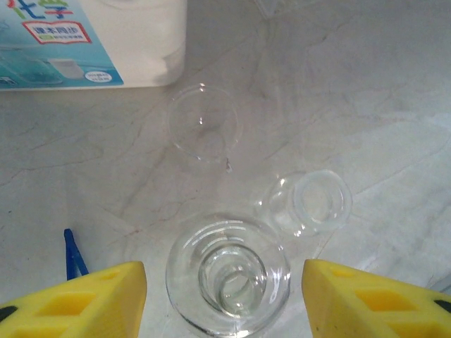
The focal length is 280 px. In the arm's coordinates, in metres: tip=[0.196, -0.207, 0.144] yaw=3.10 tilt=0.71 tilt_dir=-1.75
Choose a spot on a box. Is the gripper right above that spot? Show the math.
Box: at (106, 42)
Where the gripper would land: (203, 255)
Offset right in the image ~ -0.063 m
Offset up in the image ~ 0.125 m
Image right, in the arm's axes = (cos(yaw), sin(yaw)) = (cos(3.10), sin(3.10)) = (-0.999, 0.042)
Image up, in the arm's axes = (-sin(yaw), cos(yaw)) = (-0.042, -0.999)
Move = offset right * image right + offset up * image up = -0.063 * (-0.999, 0.042) + 0.125 * (-0.042, -0.999) = (0.058, -0.128) m
Target = tip + move = (0.196, -0.207) + (0.058, -0.128) = (0.254, -0.335) m
Length of the move = sqrt(0.058**2 + (-0.128)**2) = 0.141 m
Lined up (within 0.02 m)? 0.141 >= 0.02, so no
